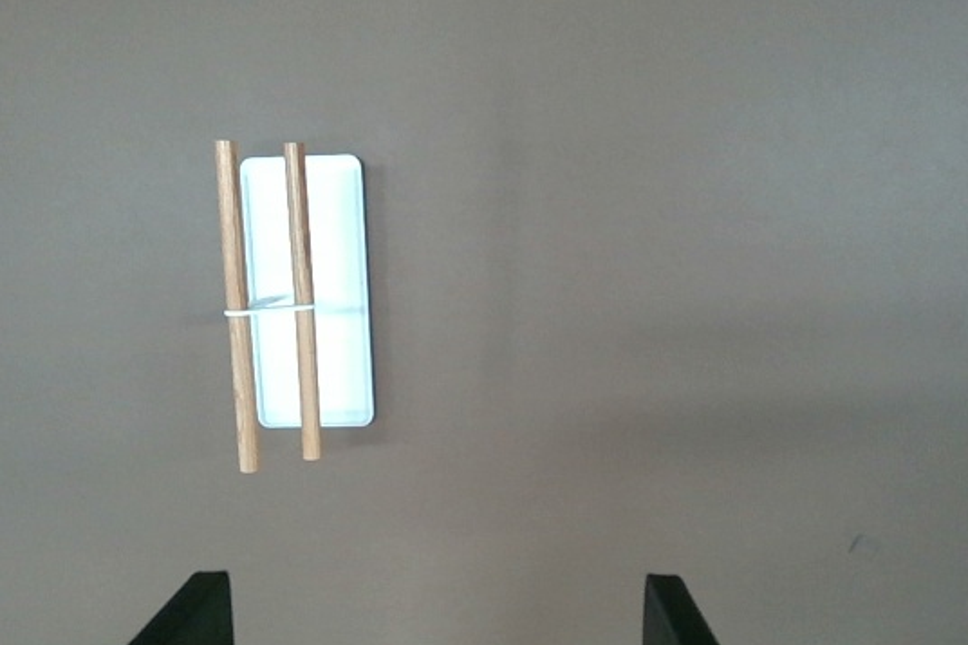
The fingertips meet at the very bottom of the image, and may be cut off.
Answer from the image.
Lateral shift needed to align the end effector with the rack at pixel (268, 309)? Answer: left by 5.8 in
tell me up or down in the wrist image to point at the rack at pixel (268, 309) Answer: up
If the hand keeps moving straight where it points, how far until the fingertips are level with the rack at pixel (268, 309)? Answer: 14.0 in
